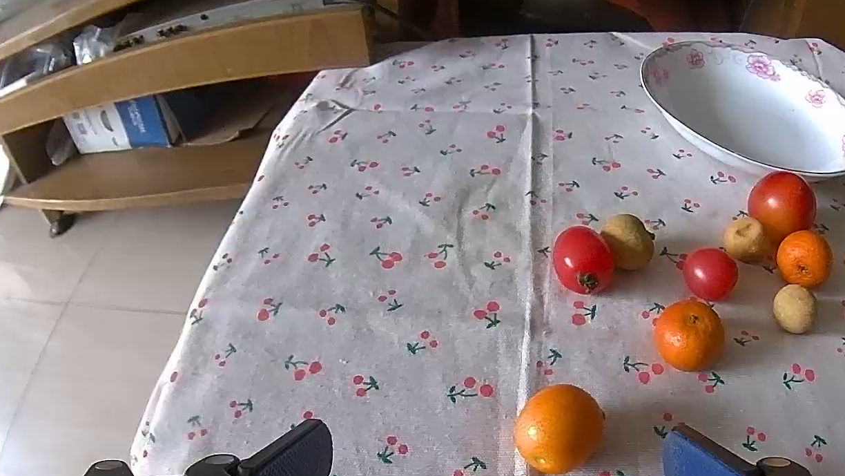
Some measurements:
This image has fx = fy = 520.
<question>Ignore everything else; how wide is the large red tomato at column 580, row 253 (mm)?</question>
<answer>The large red tomato at column 580, row 253 has a width of 29 millimeters.</answer>
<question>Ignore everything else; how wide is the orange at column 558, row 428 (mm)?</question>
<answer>The orange at column 558, row 428 has a width of 35 millimeters.</answer>
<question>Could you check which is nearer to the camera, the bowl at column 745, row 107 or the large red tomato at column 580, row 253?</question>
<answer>In this photo, of the bowl at column 745, row 107 and the large red tomato at column 580, row 253, the one closer to the camera is the large red tomato.</answer>
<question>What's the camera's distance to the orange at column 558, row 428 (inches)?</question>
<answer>Measured from the camera, the orange at column 558, row 428 is 7.3 inches away.</answer>
